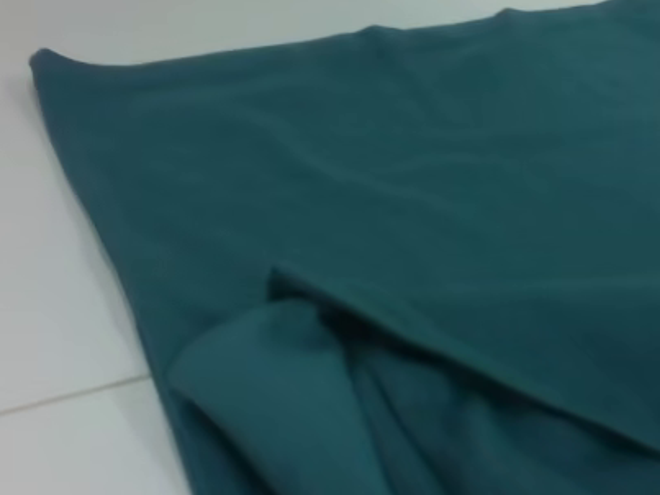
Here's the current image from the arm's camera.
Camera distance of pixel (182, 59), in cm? Roughly 52.2 cm from the viewpoint.
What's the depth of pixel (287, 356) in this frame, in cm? It's roughly 31.6 cm from the lens.
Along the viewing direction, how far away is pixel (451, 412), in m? I'd estimate 0.300 m.
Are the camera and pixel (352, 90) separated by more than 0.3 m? Yep.
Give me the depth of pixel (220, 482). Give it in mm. Looks like 281 mm.
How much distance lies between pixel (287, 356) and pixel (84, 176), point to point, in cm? That's roughly 15.4 cm.
